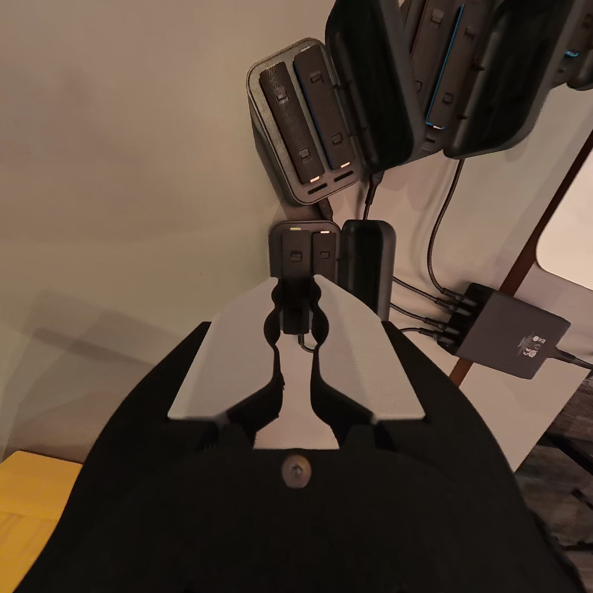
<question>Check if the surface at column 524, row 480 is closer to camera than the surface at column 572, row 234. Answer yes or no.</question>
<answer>No.</answer>
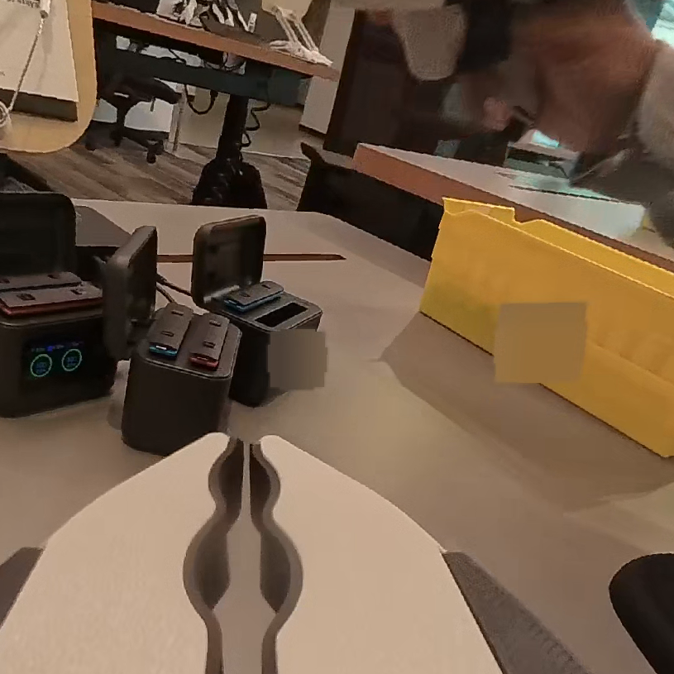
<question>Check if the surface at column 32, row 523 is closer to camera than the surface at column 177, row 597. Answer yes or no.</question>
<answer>No.</answer>
